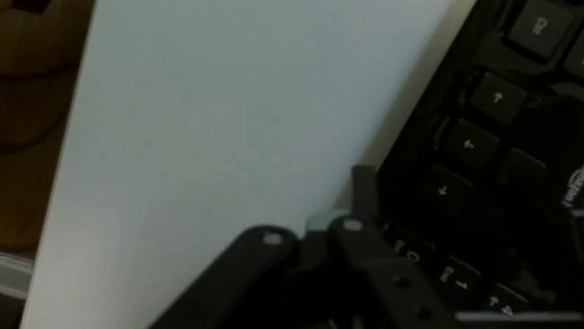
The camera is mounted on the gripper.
- If the photo were mistakenly rotated 180 degrees and then flipped top-to-bottom, which side of centre would the arrow key seen at x=444, y=187 be on, right or left?
- left
- If you stood in front of the camera facing into its lens, which hand would be on the side of the arrow key seen at x=444, y=187: left or right?
- left
